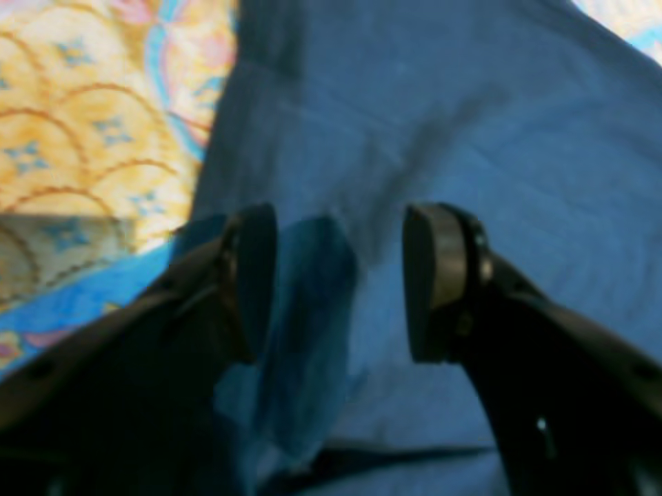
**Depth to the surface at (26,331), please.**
Around 135 millimetres.

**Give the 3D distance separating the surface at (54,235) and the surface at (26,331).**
Around 35 millimetres.

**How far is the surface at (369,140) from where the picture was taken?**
Around 158 millimetres.

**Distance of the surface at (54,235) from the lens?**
Around 137 millimetres.

